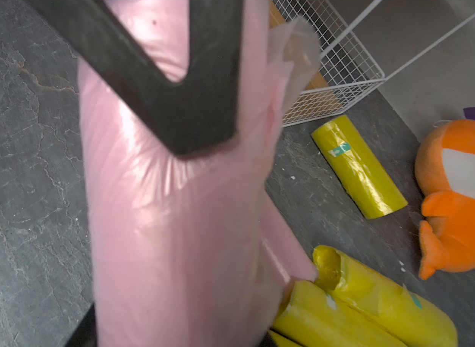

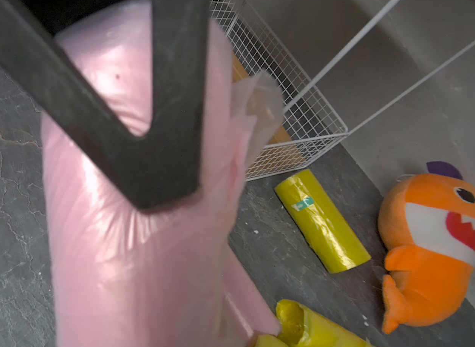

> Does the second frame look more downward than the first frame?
no
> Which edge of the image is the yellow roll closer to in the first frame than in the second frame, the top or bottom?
top
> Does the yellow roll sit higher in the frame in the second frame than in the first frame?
no
